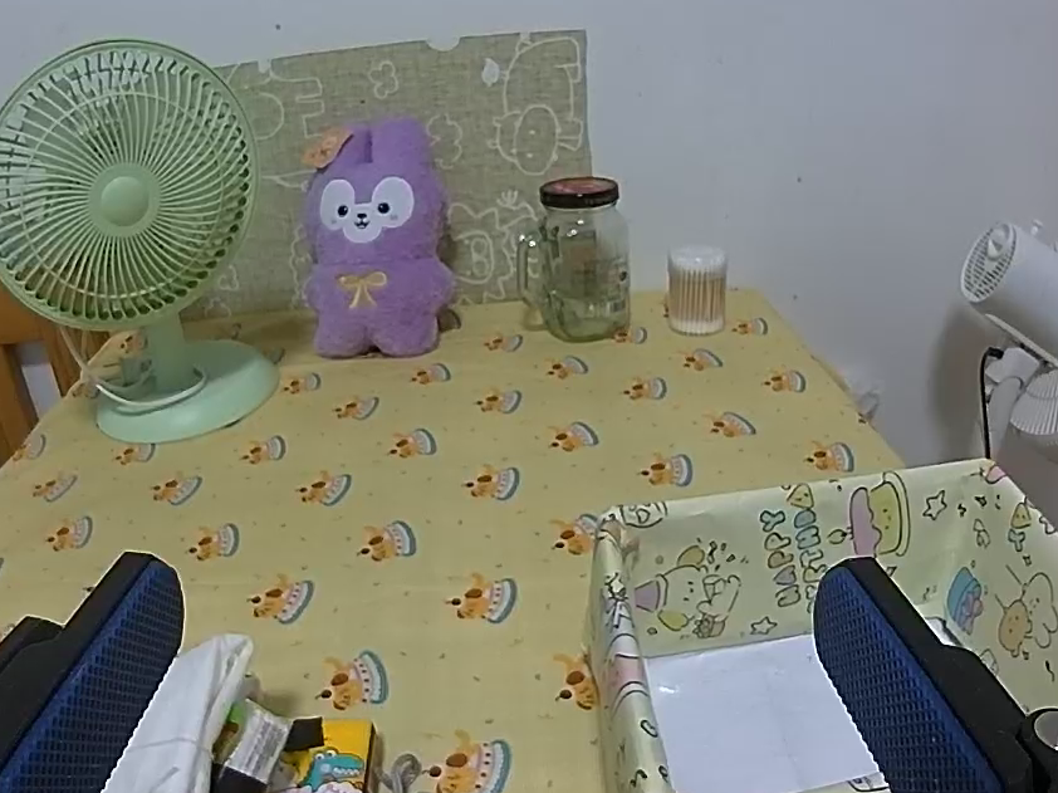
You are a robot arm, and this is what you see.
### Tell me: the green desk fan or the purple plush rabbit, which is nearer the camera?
the green desk fan

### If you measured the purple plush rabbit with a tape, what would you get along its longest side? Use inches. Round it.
9 in

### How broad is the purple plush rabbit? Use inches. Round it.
5 in

